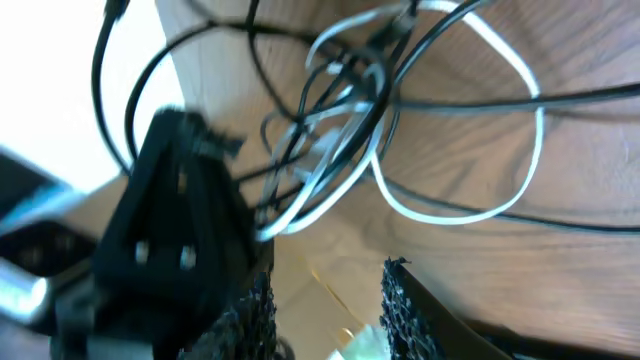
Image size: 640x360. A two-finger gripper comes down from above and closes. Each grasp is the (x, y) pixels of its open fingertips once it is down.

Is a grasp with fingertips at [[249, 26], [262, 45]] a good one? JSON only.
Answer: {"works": true}

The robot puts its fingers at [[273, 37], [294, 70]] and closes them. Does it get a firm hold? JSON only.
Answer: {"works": false, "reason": "misses"}

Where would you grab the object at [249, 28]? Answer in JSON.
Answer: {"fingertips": [[247, 21], [265, 44]]}

